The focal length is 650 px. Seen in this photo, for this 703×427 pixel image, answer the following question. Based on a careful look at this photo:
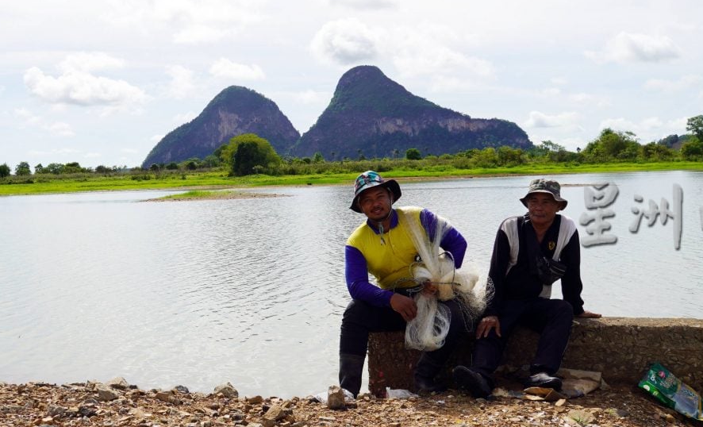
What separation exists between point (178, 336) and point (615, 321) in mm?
6793

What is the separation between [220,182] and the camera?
77480 millimetres

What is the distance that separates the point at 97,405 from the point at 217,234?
19008mm

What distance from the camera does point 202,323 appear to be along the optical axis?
35.5 feet

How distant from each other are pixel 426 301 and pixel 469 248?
36.3 feet

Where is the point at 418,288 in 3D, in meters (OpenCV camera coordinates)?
(0.59, 0.66, 5.71)

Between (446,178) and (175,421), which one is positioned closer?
(175,421)

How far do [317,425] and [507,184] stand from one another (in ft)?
161

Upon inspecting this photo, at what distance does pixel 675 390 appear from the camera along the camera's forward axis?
16.9ft

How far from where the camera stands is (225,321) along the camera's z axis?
35.6 ft

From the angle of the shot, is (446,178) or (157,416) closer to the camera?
(157,416)

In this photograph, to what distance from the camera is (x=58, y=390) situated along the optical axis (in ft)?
21.9

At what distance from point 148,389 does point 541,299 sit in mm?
4776

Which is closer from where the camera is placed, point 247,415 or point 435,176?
point 247,415

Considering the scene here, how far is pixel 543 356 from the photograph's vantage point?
5234mm

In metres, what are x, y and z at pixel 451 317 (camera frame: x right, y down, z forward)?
(0.83, 0.86, 5.45)

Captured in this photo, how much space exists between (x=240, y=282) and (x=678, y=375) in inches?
403

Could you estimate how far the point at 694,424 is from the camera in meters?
5.02

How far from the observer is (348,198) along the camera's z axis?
41.5 m

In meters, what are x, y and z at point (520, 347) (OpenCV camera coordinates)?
(1.48, 1.18, 5.74)

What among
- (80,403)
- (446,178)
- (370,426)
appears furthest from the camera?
(446,178)

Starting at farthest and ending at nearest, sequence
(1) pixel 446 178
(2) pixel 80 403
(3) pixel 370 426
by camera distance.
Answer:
(1) pixel 446 178, (2) pixel 80 403, (3) pixel 370 426

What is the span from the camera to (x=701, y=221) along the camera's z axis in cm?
2169
